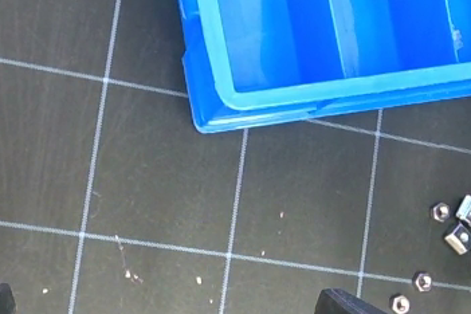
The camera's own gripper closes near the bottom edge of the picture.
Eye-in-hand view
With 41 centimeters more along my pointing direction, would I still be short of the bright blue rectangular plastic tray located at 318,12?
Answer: no
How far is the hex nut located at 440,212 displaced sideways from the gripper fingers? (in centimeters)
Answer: Roughly 21.2 centimeters to the right for the hex nut located at 440,212.
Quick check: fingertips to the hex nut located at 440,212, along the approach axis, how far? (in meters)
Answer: About 0.192 meters along the axis.
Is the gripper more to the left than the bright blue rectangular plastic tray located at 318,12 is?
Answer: yes
